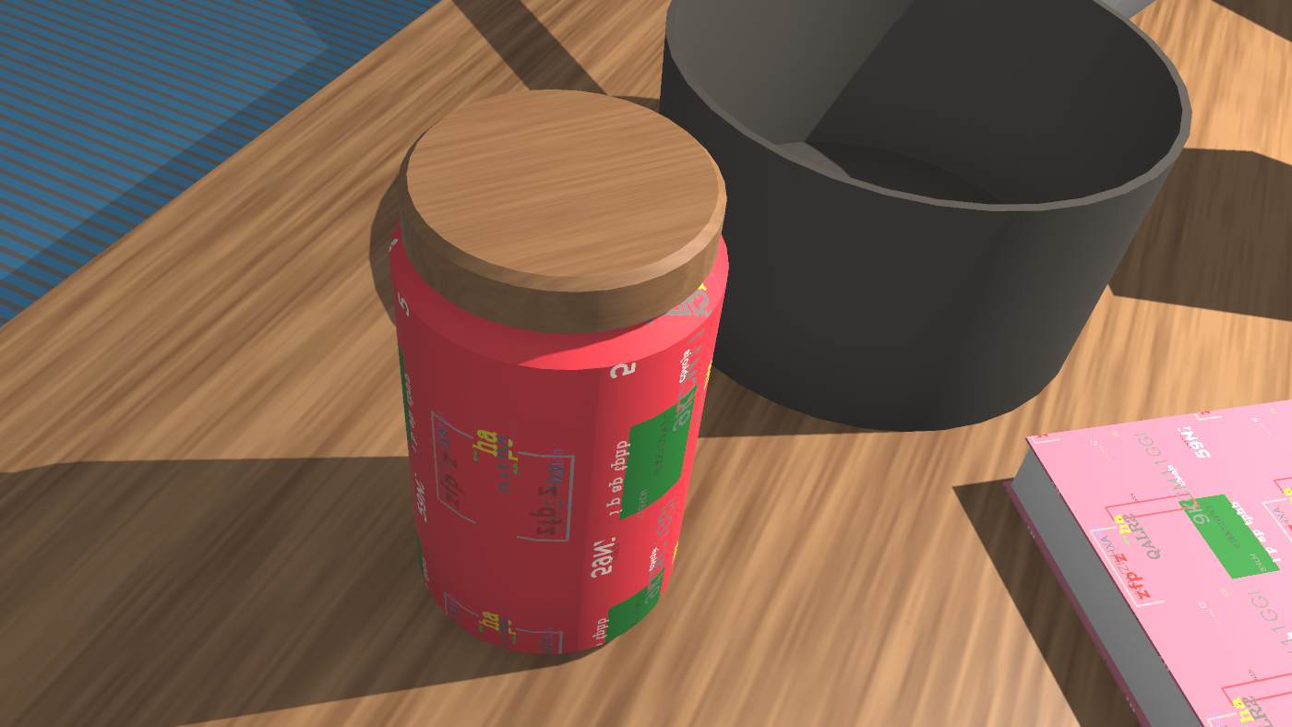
What would you say the width of the jar is?
a: 0.145 metres b: 0.069 metres

b

Can you estimate how long the jar is?
a: 0.145 metres b: 0.299 metres

a

Give me the range from the camera to the jar.
a: 0.104 metres b: 0.220 metres

b

